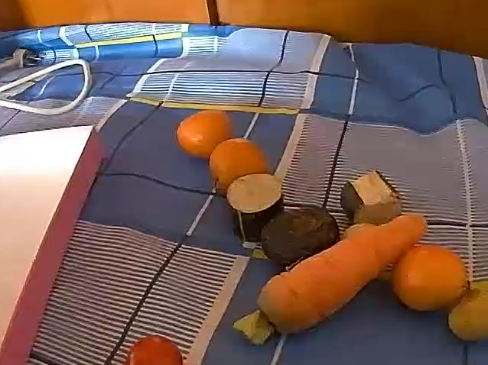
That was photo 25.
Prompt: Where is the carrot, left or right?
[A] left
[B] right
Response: [B] right

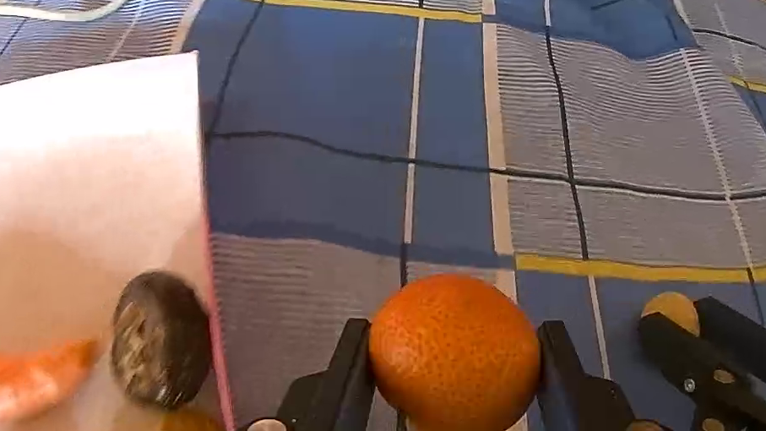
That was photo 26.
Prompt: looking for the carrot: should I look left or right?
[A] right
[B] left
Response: [B] left

